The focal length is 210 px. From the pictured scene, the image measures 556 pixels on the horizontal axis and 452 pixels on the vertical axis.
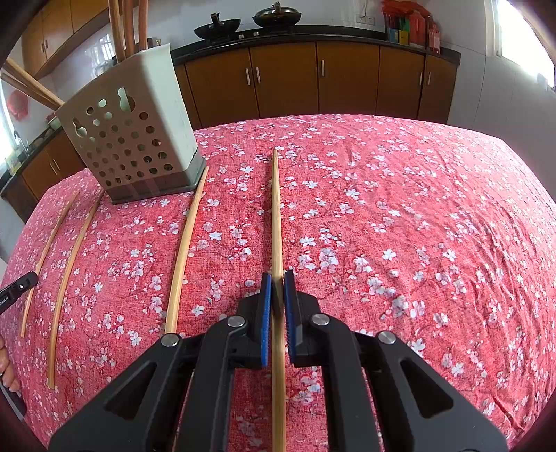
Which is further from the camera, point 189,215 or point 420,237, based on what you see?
point 189,215

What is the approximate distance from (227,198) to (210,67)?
46.11 inches

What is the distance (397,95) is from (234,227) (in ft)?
5.021

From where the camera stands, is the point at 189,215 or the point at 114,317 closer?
the point at 114,317

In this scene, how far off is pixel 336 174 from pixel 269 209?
0.246 feet

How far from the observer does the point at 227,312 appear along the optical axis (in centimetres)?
11.9

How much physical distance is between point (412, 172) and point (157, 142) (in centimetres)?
25.1

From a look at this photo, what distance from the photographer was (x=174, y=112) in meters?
0.152

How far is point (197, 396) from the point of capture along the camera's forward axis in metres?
0.040

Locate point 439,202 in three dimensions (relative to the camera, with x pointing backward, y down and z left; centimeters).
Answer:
(-15.9, -2.2, -15.2)

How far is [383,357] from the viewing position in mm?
53

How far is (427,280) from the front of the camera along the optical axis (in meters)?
0.114

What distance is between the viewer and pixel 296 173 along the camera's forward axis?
198 millimetres

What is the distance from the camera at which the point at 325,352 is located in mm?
61

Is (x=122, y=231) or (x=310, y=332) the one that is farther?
(x=122, y=231)

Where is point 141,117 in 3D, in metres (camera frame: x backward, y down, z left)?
(-0.133, -0.088, 0.111)

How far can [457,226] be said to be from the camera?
138 millimetres

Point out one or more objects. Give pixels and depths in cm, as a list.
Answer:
- loose bamboo chopstick (184, 243): 15.1 cm
- grey perforated plastic utensil holder (136, 139): 14.8 cm
